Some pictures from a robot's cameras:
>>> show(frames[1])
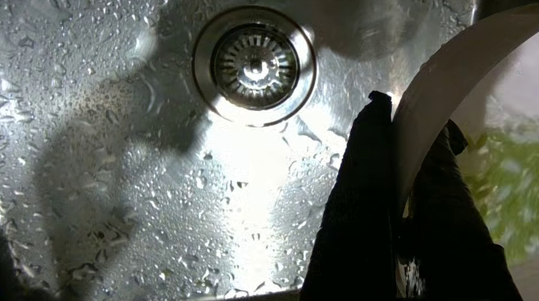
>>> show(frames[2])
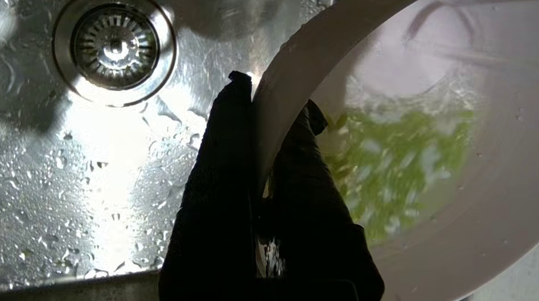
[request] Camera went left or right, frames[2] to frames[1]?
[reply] left
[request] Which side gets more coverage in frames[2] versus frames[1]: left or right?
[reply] right
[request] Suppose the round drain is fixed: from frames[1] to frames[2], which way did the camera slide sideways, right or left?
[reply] right
